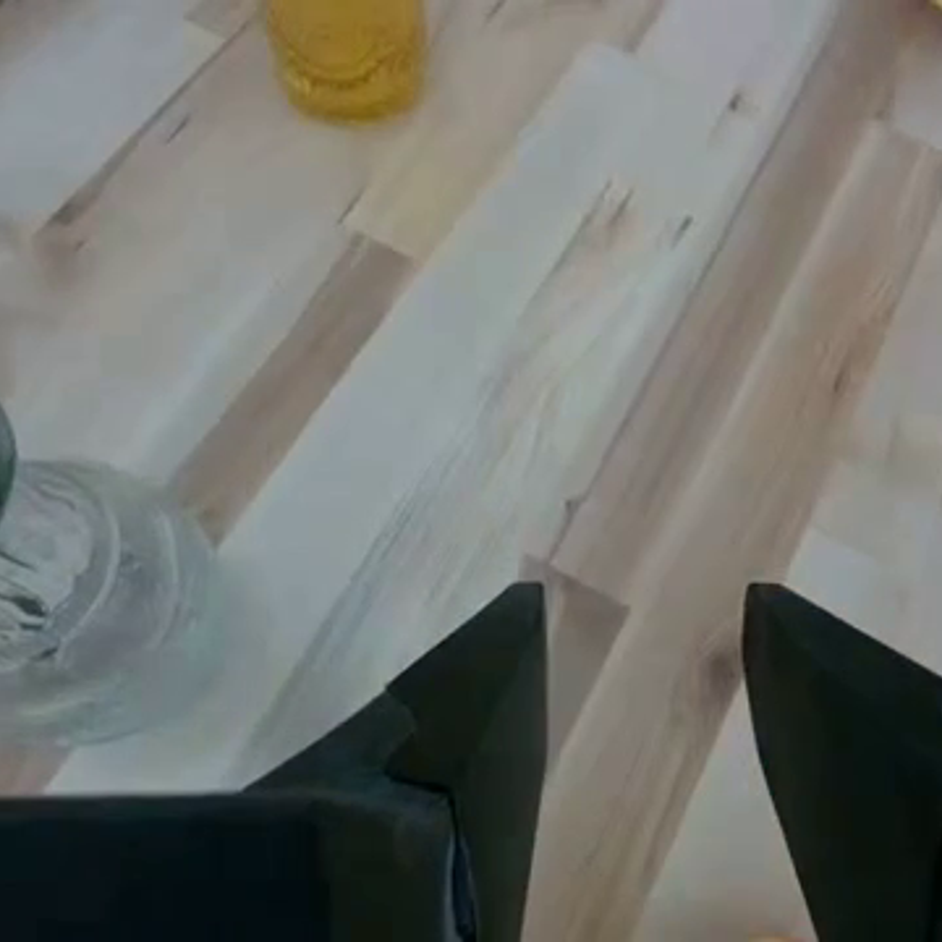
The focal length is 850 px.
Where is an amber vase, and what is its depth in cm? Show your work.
Location: (346, 43)
Endpoints: (276, 60), (425, 60)
Span in pixels = 425 - 276 = 149 px
Real span ≈ 5.9 cm
Distance = focal length * real span / span in pixels = 850 * 5.9 / 149 = 33.7 cm
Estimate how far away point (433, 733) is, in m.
0.067
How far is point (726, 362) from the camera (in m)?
0.334
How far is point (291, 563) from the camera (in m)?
0.286
